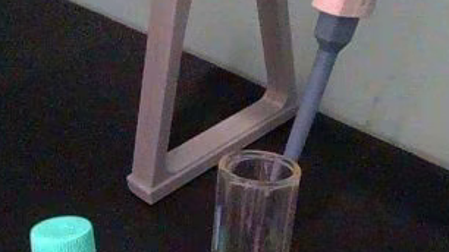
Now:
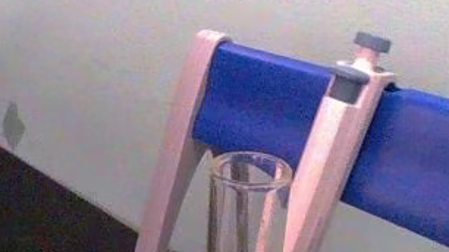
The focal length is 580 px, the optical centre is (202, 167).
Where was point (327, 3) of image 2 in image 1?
out of view
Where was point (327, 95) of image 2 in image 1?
out of view
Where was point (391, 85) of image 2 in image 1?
out of view
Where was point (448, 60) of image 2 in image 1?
out of view
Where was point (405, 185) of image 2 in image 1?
out of view
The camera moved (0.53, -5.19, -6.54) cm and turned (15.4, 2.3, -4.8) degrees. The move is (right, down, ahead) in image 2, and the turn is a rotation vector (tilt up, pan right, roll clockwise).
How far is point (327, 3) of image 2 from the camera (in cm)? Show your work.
Same point in image 1: out of view, so can't triangulate
Depth: about 44.0 cm
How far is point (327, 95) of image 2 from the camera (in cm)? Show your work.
Same point in image 1: out of view, so can't triangulate
Depth: about 29.5 cm
